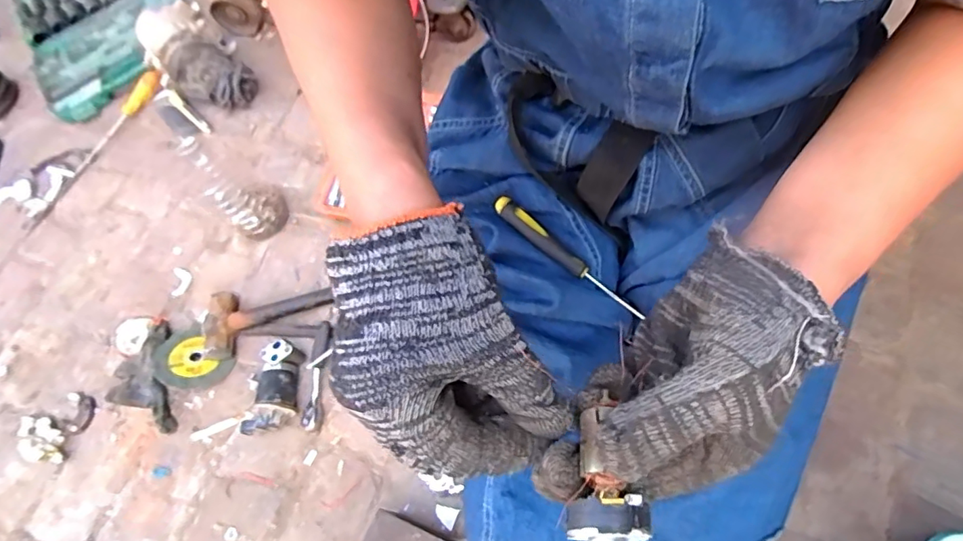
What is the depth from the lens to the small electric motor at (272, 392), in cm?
73.8
